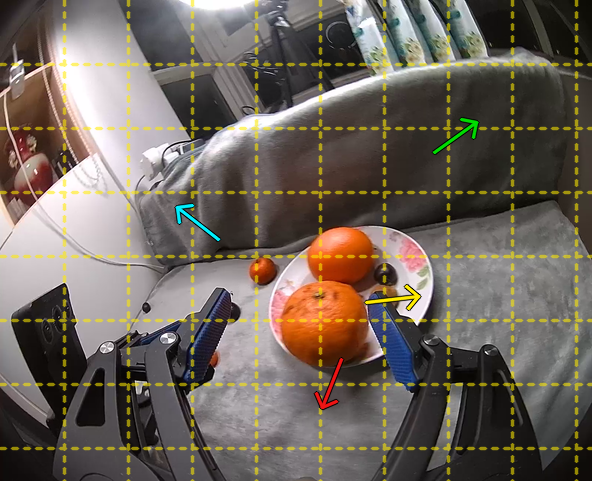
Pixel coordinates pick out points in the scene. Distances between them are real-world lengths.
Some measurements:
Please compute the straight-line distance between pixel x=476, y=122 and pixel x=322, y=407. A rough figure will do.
Straight-line distance, pixel x=476, y=122 to pixel x=322, y=407: 32 centimeters.
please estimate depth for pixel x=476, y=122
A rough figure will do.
Measured from the camera, pixel x=476, y=122 is 17 centimeters away.
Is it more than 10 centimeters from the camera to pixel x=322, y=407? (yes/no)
yes
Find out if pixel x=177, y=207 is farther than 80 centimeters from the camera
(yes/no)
no
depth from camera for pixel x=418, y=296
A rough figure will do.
Relative to the camera, pixel x=418, y=296 sits at a depth of 18 centimeters.
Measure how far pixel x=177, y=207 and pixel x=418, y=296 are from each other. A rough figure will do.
A string stretched from pixel x=177, y=207 to pixel x=418, y=296 would measure 42 centimeters.
